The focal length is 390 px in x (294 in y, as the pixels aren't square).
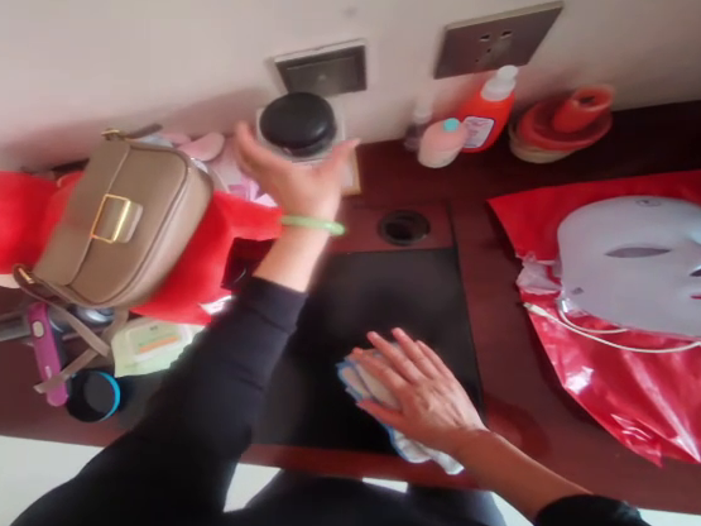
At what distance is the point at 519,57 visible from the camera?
44.8cm

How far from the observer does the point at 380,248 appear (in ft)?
1.995

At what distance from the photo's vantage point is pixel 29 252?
1.321ft

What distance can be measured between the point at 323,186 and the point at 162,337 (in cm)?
36.2

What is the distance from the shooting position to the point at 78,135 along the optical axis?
432 mm

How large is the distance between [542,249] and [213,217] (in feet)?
1.380

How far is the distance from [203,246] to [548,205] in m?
0.449

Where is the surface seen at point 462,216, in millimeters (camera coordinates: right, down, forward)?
(145, -88, 602)

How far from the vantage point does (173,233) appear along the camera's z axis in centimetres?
36.7

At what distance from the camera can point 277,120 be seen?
38.9 cm

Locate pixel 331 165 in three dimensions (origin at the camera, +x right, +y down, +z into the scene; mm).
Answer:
(-19, -126, 383)

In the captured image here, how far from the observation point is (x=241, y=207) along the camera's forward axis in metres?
0.469

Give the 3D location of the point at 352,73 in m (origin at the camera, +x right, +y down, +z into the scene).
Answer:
(0.002, -0.263, 0.407)

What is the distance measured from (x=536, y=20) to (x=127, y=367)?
0.686 m

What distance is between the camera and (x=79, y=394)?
573 mm

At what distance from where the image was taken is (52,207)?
1.375 ft
